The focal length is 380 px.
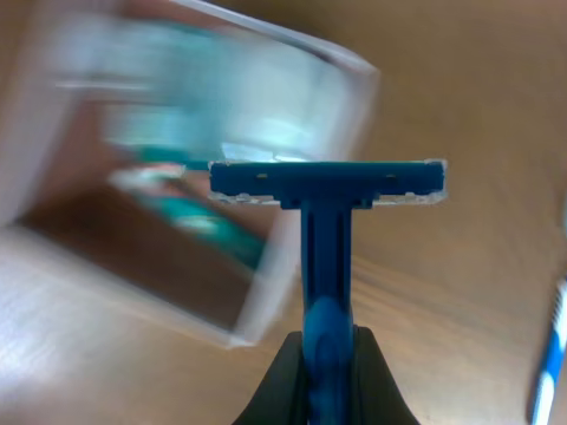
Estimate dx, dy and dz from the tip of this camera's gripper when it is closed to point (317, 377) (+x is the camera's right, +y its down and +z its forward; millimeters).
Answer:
(-1, -2, -20)

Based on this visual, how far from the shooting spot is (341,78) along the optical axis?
0.321 meters

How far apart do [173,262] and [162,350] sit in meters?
0.078

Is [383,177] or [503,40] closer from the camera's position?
[383,177]

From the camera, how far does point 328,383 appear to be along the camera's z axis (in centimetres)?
7.4

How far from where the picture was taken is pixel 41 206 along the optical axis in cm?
37.5

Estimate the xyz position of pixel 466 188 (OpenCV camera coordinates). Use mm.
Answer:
(149, -20, 300)

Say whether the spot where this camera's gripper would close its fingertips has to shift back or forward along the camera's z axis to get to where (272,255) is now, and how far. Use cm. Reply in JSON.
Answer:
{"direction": "forward", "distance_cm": 23.2}

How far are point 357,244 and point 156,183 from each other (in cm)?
18.5

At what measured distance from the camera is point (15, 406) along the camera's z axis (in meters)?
0.373

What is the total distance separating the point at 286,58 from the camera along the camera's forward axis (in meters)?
0.328

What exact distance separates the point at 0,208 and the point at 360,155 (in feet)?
1.119

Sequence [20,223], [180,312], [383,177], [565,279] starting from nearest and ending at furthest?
[383,177] < [565,279] < [180,312] < [20,223]

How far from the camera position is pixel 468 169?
0.985 ft

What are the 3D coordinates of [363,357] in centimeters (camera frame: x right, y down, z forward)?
(1.6, 2.9, 7.6)

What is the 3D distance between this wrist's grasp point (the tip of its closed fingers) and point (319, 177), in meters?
0.047

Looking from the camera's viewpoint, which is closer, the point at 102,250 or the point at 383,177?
the point at 383,177

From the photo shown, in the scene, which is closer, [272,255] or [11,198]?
[272,255]

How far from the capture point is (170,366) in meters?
0.345

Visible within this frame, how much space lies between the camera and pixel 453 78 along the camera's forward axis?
30.5 cm

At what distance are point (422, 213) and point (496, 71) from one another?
0.132m

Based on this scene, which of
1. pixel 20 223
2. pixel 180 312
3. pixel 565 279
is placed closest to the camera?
pixel 565 279

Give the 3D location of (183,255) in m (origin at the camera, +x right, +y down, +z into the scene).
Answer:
(-0.086, 0.038, 0.343)

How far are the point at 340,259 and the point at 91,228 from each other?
0.338 meters

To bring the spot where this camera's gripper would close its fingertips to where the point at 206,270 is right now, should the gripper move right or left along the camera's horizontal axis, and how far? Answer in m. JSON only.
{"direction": "left", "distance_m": 0.074}

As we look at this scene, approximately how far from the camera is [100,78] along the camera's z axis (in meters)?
0.366

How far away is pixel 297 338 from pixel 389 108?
0.888 ft
